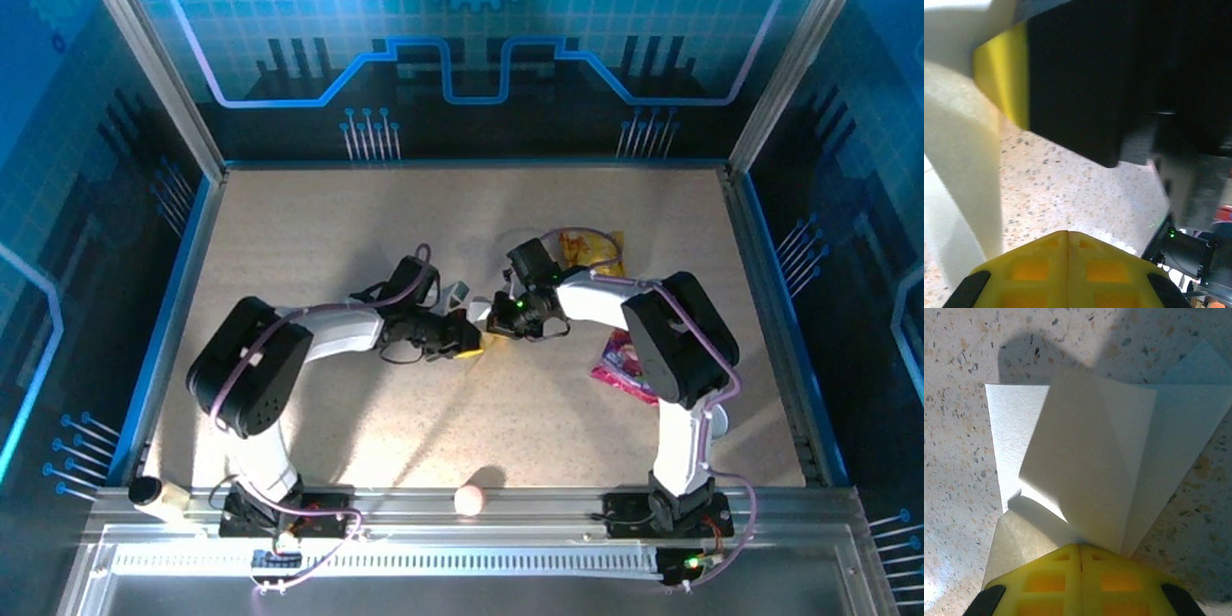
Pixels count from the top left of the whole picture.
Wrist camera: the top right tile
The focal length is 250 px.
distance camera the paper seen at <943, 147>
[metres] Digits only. 0.096
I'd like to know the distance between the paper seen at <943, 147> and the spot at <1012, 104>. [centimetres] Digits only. 3.5
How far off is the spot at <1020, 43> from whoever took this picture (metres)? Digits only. 0.076
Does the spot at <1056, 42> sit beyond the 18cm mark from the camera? No.
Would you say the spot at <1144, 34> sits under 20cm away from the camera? Yes.
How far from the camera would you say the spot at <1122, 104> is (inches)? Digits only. 3.2
